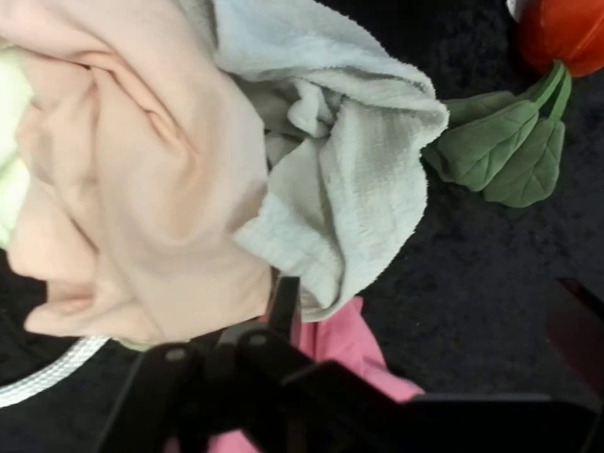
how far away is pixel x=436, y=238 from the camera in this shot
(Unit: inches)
~15.1 in
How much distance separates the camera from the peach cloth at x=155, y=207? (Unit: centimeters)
~24.3 cm
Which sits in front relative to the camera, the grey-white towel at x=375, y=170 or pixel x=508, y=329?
the grey-white towel at x=375, y=170
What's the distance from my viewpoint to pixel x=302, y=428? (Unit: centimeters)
~9.4 cm
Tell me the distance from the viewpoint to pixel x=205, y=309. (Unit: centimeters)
~28.4 cm
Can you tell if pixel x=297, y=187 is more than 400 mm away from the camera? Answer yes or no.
no
